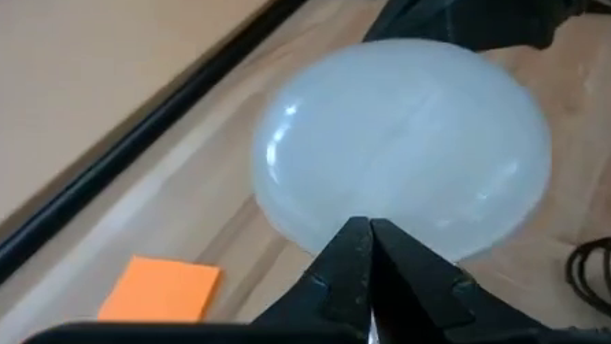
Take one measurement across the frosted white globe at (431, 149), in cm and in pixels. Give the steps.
Real span ≈ 9.0 cm
Opposite edges: (254, 140), (550, 155)
Span in the image = sqrt((550 - 254)^2 + (155 - 140)^2) = 296 px
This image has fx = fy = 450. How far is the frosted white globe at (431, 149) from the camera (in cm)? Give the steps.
Distance = focal length * real span / span in the image = 450 * 9.0 / 296 = 13.7 cm
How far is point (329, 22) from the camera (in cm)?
53.9
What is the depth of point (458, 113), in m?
0.14
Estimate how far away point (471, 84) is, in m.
0.14
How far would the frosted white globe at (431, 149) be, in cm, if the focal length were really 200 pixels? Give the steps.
Distance = focal length * real span / span in the image = 200 * 9.0 / 296 = 6.1 cm
